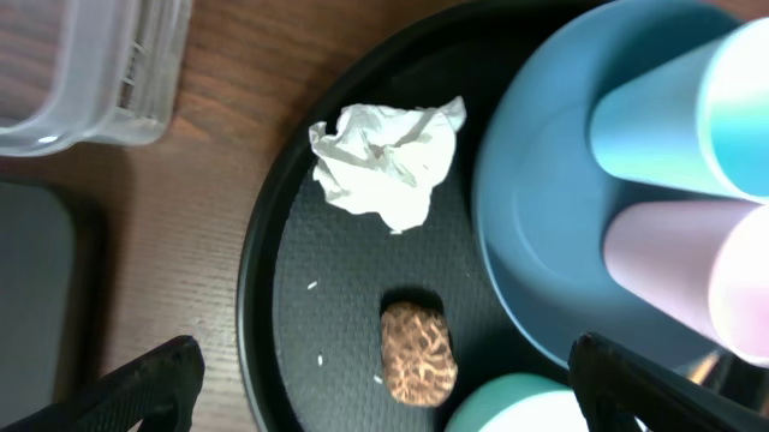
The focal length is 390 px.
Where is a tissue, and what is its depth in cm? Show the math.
Pixel: (386, 156)
Edge pixels: (314, 172), (449, 163)
Size in pixels = sqrt((449 - 314)^2 + (172 - 163)^2) = 135 px
Actual size ≈ 7.0 cm
Distance = focal length * actual size / size in pixels = 390 * 7.0 / 135 = 20.2 cm
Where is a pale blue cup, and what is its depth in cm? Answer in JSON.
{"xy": [679, 125], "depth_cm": 17.0}
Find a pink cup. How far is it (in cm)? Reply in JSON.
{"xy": [687, 246], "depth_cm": 18.5}
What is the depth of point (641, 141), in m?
0.196
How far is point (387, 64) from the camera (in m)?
0.208
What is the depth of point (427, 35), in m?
0.206
